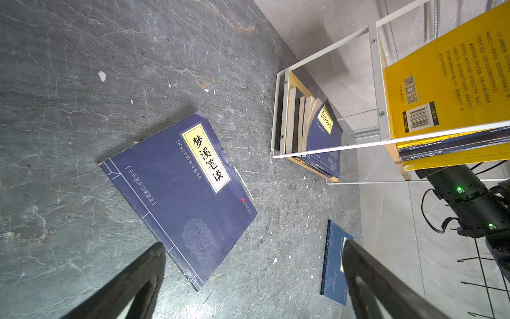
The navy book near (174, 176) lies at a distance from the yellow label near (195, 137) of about 5.6 centimetres.
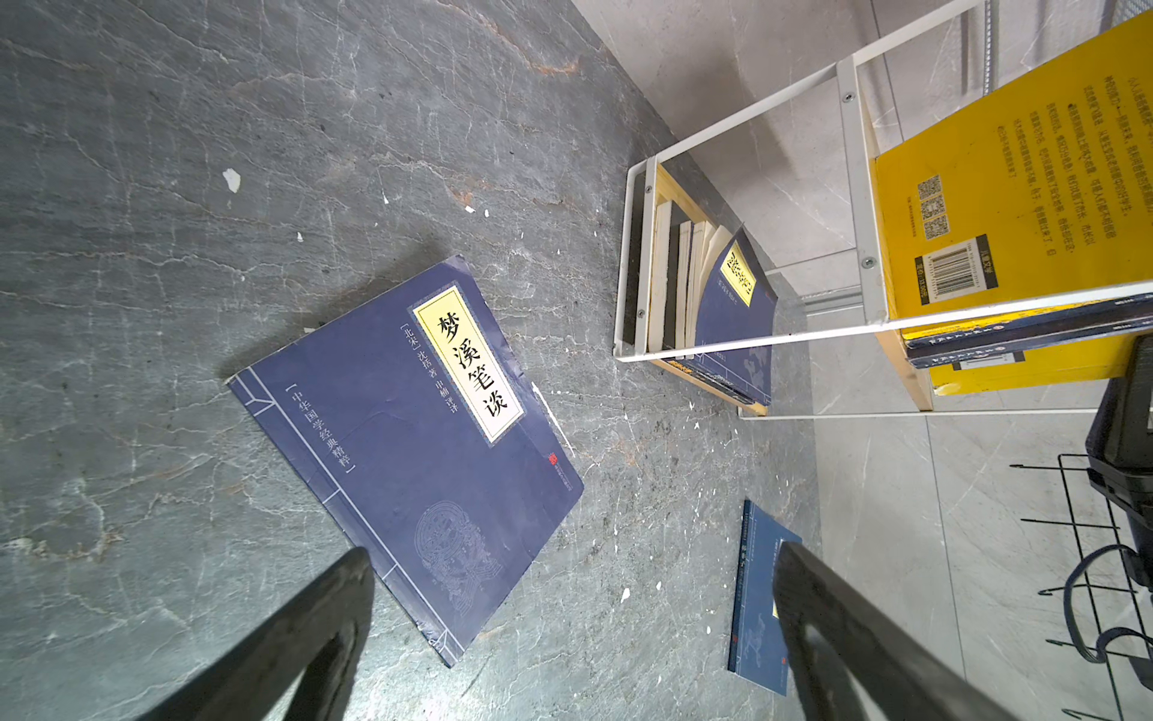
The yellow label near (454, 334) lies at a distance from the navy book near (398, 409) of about 5.3 centimetres.
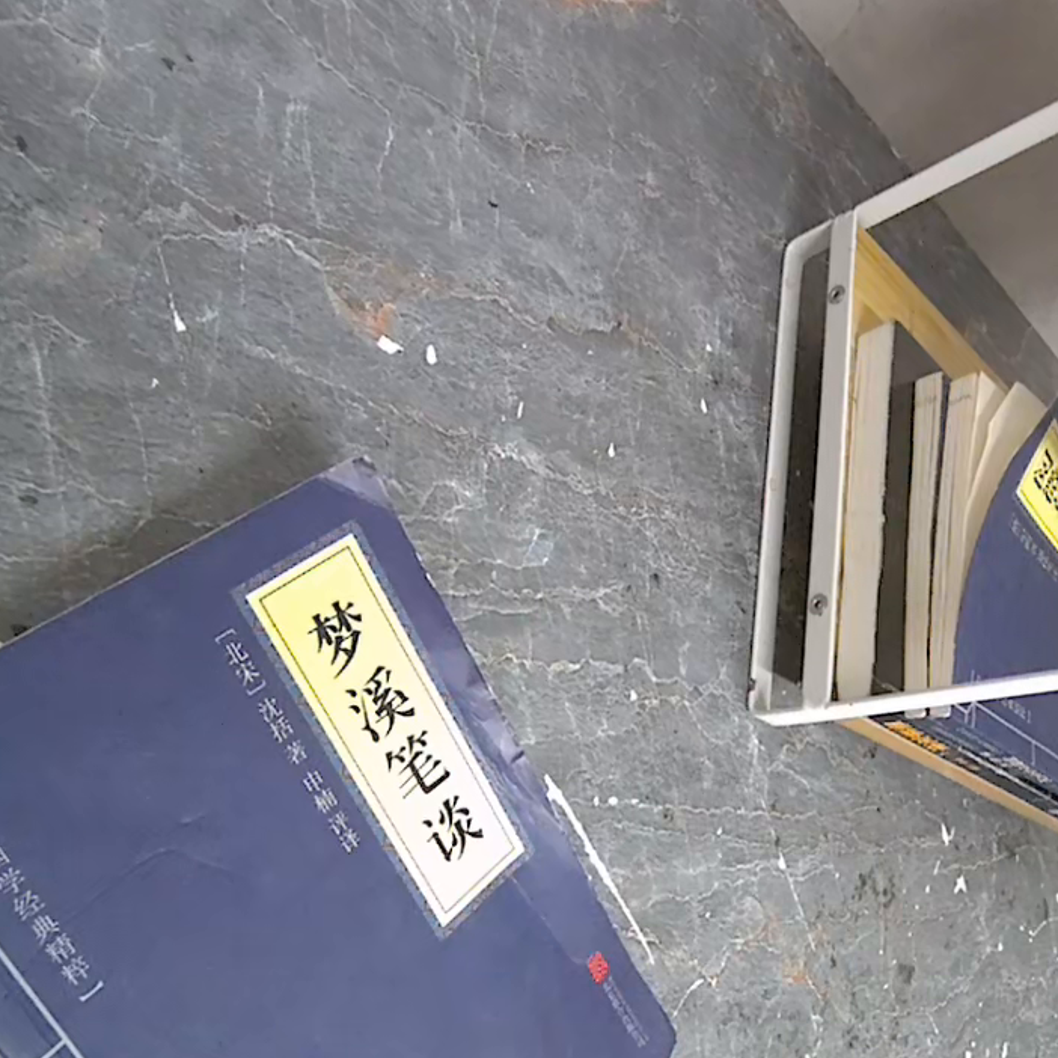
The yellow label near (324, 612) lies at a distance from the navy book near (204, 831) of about 5.6 centimetres.
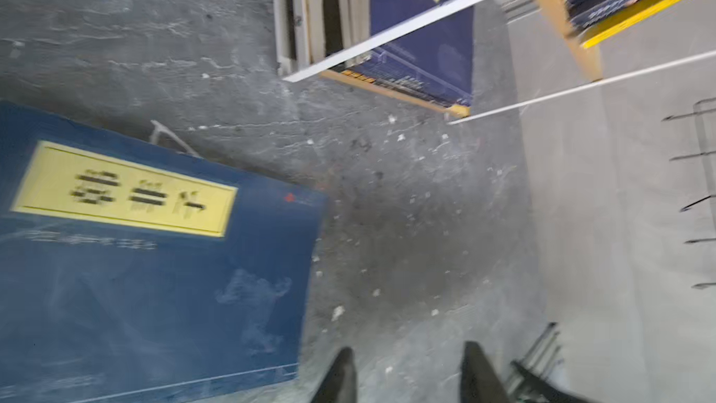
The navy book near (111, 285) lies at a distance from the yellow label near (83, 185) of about 4.9 centimetres.
